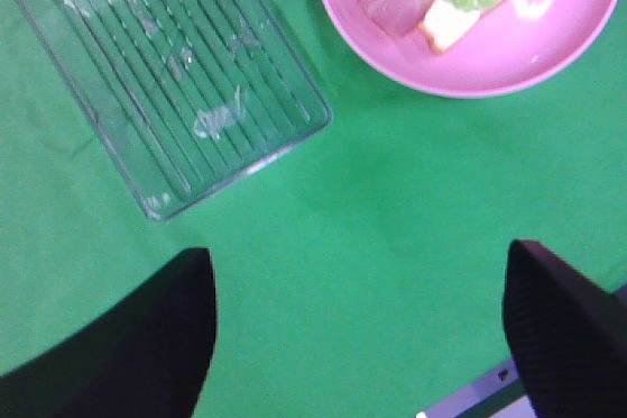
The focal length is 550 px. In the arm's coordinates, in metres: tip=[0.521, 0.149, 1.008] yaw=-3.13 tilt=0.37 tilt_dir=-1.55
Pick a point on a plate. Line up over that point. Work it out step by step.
Plate: at (550, 21)
Where the gripper would land: (349, 182)
Gap right in the picture ≈ 0.140 m
Gap up in the picture ≈ 0.116 m
Picture right, in the arm's axes = (cos(yaw), sin(yaw)) = (cos(-3.13), sin(-3.13)) = (-1.000, -0.012)
Picture up, in the arm's axes = (-sin(yaw), cos(yaw)) = (0.012, -1.000)
Move = gap right × picture right + gap up × picture up = 0.140 × (-1.000, -0.012) + 0.116 × (0.012, -1.000) = (-0.139, -0.118) m
Goal = tip + move = (0.521, 0.149) + (-0.139, -0.118) = (0.382, 0.031) m
Distance to move = √((-0.139)² + (-0.118)²) = 0.182 m
Lined up already (within 0.02 m)? 0.182 ≥ 0.02, so no
